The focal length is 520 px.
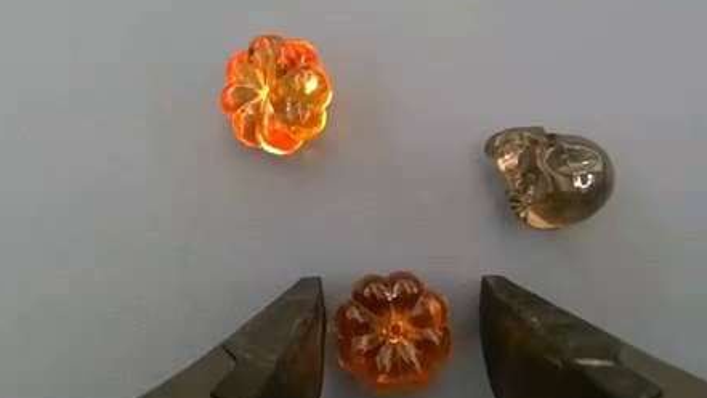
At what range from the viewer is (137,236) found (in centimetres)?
10.8

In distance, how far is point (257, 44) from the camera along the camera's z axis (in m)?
0.107

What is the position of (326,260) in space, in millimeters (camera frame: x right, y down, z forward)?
(-6, 13, 108)

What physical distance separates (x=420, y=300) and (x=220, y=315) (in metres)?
0.041

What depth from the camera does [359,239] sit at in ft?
0.356

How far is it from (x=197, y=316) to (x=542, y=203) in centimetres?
7.2

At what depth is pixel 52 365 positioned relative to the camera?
0.338 ft

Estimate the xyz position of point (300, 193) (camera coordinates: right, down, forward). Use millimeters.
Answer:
(-11, -1, 110)

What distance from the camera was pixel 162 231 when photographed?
108mm

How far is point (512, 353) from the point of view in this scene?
87 millimetres

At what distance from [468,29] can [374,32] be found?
0.021 m

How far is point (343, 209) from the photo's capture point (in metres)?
0.109

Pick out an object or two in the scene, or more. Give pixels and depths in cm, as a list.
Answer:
- grey skull (550, 177): 9.9 cm
- orange pumpkin (393, 329): 9.9 cm

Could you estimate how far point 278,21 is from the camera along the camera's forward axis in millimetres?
116

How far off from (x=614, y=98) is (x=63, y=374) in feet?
0.426
